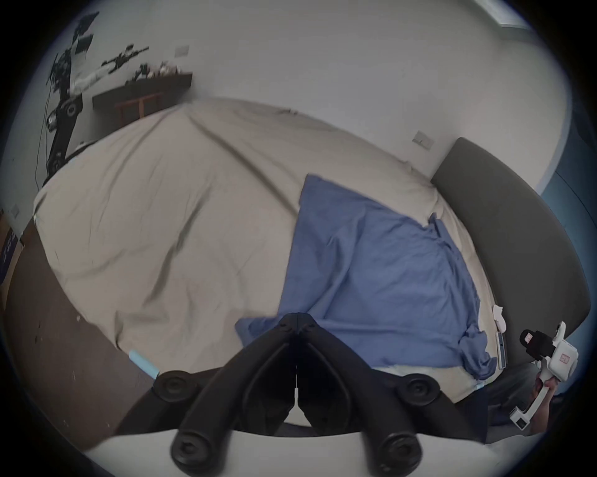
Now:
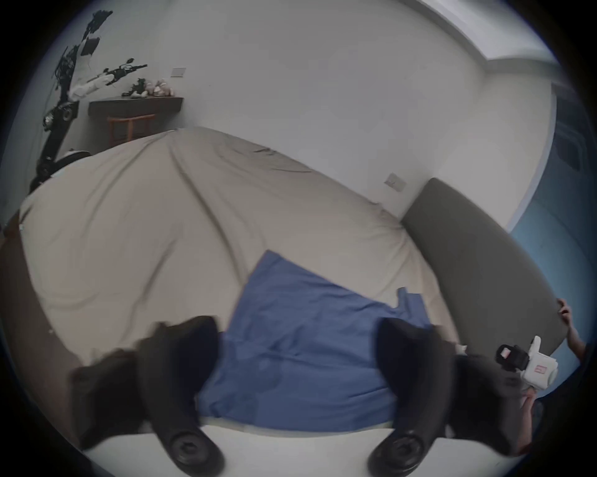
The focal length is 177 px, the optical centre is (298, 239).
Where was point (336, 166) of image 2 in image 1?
[362, 124]
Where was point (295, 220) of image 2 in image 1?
[333, 169]
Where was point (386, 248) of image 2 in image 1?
[423, 203]
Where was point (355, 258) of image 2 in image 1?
[398, 208]
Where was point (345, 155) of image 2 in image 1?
[370, 112]
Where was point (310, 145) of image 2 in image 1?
[333, 103]
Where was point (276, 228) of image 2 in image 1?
[317, 175]
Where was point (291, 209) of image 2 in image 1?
[327, 160]
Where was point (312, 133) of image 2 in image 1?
[334, 92]
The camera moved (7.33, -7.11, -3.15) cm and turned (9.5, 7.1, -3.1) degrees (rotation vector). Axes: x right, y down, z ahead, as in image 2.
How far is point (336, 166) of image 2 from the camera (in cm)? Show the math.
Same point in image 1: (362, 124)
Lens distortion: too large to triangulate
Estimated depth ~ 129.9 cm
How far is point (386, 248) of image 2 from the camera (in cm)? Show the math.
Same point in image 1: (423, 203)
Lens distortion: too large to triangulate
Estimated depth ~ 88.0 cm
